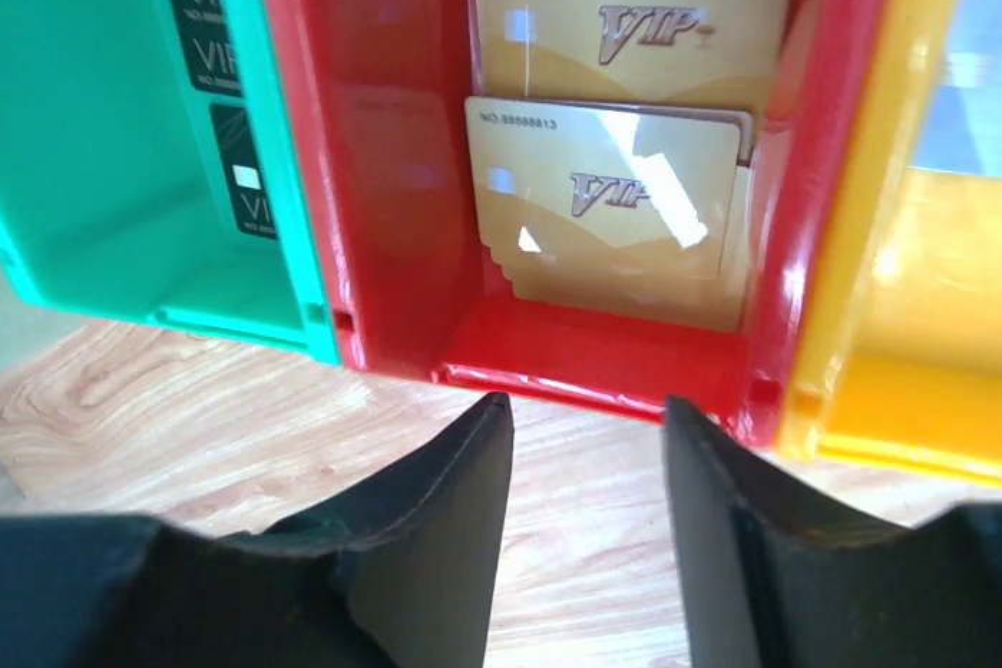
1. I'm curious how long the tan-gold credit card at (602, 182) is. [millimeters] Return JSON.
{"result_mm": 85}
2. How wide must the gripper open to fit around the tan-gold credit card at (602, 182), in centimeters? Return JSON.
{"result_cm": 5.2}
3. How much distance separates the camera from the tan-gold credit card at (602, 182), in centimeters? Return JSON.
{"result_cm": 20.0}
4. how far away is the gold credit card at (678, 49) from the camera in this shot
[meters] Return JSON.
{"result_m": 0.174}
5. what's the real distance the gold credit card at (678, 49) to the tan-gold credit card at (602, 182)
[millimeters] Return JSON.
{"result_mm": 46}
